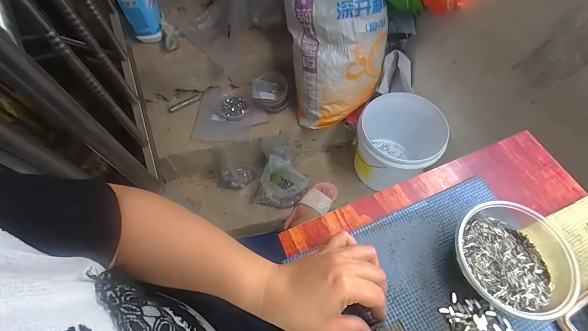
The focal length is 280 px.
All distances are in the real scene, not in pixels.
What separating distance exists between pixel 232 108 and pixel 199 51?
23.0 centimetres

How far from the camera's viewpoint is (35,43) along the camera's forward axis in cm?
58.1

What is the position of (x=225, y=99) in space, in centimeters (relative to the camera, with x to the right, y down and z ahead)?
(-26.0, -24.8, 105.8)

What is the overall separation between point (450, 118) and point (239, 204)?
2.489 feet

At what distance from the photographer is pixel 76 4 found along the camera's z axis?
780 mm

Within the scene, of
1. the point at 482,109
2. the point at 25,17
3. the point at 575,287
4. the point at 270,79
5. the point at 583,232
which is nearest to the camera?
the point at 575,287

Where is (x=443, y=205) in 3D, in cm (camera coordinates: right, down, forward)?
(19.2, 5.1, 35.9)

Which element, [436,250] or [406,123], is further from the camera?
[406,123]

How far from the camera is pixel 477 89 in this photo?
0.742 meters

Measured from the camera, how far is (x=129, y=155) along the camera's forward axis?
0.754 m

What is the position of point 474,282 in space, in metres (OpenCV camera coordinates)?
(0.185, 0.120, 0.288)

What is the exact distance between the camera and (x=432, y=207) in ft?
1.172

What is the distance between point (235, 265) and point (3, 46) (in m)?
0.483

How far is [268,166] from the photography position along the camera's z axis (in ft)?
3.309

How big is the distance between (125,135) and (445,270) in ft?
2.968

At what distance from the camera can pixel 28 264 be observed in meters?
0.171

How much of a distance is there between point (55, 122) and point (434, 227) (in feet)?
2.205

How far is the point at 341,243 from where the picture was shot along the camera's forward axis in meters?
0.306

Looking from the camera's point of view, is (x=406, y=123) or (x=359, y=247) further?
(x=406, y=123)

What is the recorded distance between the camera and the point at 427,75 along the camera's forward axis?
0.963 meters

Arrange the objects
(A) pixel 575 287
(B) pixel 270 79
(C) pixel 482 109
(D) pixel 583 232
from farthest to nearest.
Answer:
(B) pixel 270 79 → (C) pixel 482 109 → (D) pixel 583 232 → (A) pixel 575 287

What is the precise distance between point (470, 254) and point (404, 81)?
846 mm

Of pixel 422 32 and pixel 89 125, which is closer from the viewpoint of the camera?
pixel 89 125
